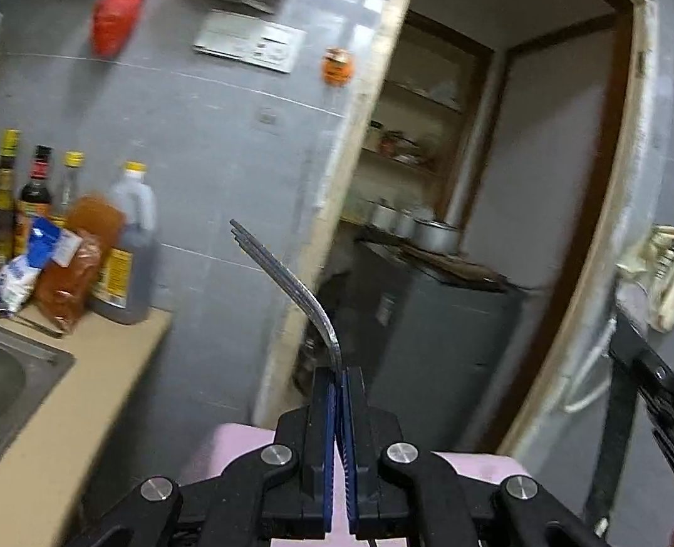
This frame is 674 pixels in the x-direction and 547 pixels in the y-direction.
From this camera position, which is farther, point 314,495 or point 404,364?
point 404,364

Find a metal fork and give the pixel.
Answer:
(279,270)

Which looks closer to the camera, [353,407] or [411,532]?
[411,532]

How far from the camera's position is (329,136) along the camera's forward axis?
63.8 cm

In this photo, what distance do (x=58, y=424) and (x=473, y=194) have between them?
1.921m

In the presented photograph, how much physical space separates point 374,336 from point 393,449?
1.206 meters

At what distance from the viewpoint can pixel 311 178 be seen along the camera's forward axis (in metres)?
0.654

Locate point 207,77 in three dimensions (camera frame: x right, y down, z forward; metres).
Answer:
(-0.219, -0.332, 0.567)

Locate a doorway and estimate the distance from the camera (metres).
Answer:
(498,219), 1.597 metres

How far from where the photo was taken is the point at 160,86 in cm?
55.5

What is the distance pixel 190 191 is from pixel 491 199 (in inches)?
57.41

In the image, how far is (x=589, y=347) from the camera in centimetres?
86.6

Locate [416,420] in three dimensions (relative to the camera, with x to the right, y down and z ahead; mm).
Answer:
(284, 527, 1291)

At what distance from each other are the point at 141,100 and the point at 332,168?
1.194 ft

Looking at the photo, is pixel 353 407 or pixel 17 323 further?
pixel 17 323

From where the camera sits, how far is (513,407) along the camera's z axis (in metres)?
0.995

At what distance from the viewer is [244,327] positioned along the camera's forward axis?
700 mm

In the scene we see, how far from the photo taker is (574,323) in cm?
86.6

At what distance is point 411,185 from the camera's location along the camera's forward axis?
2.086 meters
